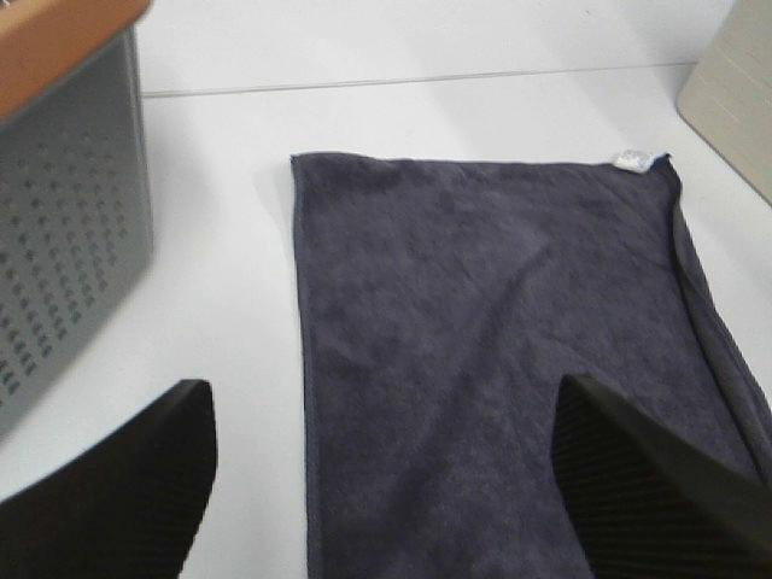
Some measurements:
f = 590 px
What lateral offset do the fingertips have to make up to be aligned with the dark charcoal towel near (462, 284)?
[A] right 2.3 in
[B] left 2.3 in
A
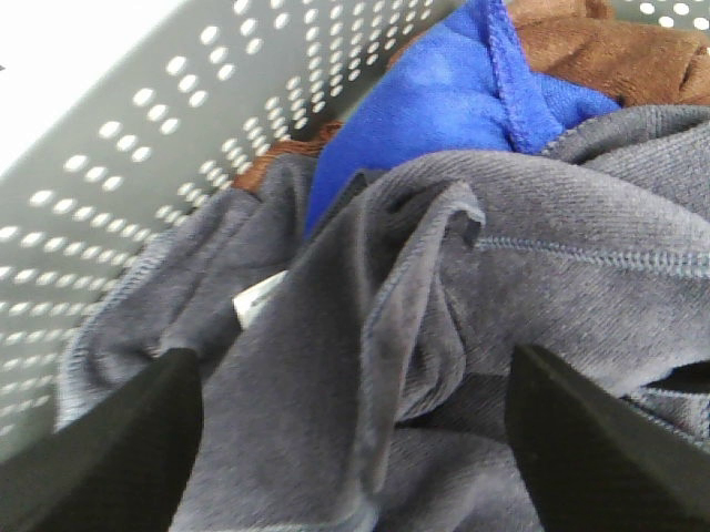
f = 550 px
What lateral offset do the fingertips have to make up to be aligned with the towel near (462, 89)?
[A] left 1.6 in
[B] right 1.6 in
B
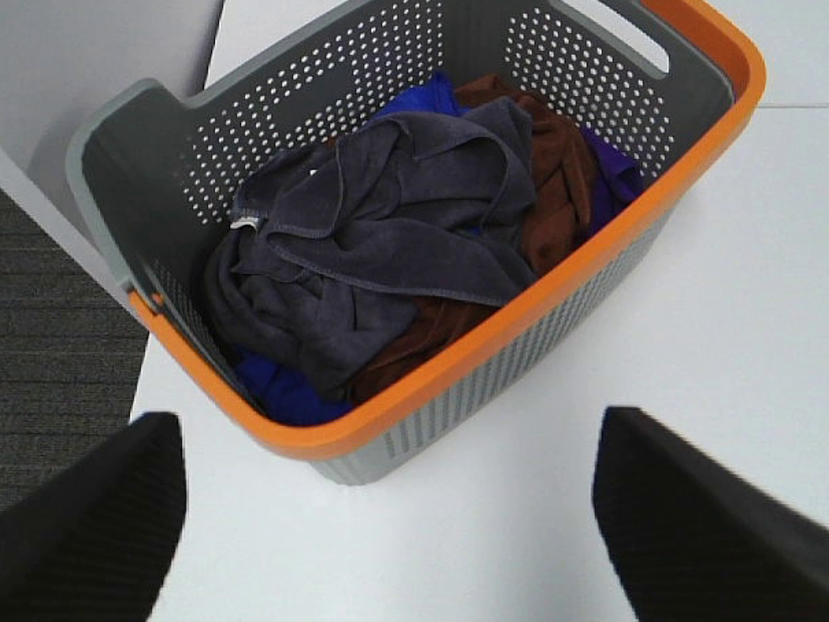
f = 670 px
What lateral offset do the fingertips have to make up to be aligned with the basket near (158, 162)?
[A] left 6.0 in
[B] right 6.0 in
A
